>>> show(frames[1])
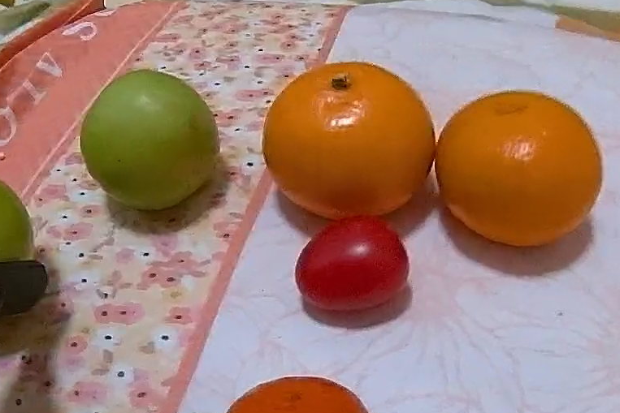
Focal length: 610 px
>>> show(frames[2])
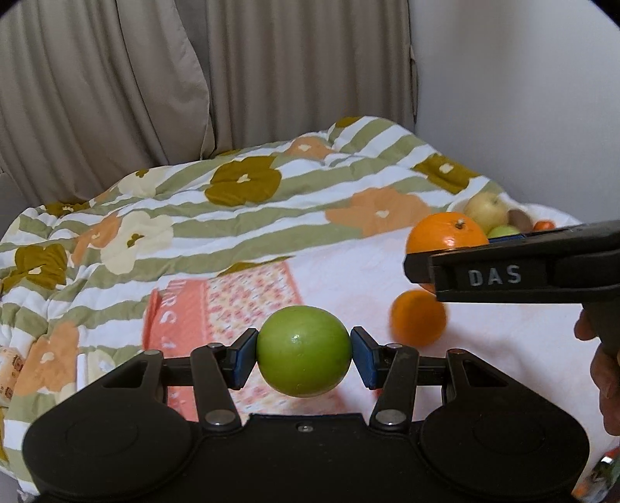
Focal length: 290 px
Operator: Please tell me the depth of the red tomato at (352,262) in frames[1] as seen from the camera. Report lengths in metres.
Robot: Approximately 0.188 meters.
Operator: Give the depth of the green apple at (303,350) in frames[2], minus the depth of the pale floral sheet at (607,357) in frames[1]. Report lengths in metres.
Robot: -0.053 meters.
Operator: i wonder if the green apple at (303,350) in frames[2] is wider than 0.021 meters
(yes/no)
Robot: Yes.
